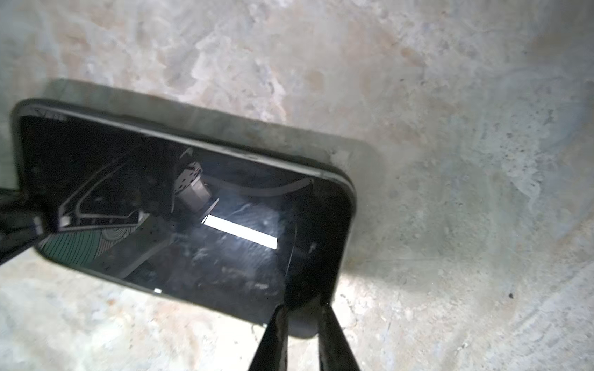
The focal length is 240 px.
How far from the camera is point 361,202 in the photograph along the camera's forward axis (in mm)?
106

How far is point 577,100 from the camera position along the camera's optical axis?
0.088 meters

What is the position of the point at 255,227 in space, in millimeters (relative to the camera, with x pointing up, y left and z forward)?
(-17, 18, 104)

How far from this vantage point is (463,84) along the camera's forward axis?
3.60 inches

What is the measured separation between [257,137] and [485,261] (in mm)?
115

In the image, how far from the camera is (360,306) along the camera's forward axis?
4.61 inches

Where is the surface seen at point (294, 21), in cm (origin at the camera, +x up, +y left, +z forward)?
(6.1, 0.1, 9.3)

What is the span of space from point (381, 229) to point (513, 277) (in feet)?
0.207

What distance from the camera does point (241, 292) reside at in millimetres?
113

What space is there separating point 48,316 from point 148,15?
0.537 feet

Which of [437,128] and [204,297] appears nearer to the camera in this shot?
[437,128]

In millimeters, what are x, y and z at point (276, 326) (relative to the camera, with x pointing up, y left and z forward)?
(-44, 7, 79)

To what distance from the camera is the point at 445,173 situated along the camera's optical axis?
9.9 cm

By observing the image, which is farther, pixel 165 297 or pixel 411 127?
pixel 165 297

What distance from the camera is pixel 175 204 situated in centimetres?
10.5

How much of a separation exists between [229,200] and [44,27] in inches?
4.18

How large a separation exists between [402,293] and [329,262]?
0.041 metres

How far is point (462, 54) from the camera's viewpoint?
0.089m

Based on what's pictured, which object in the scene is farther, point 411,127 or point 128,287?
point 128,287

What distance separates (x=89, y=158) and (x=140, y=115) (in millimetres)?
27

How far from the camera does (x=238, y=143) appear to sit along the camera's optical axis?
0.106 meters
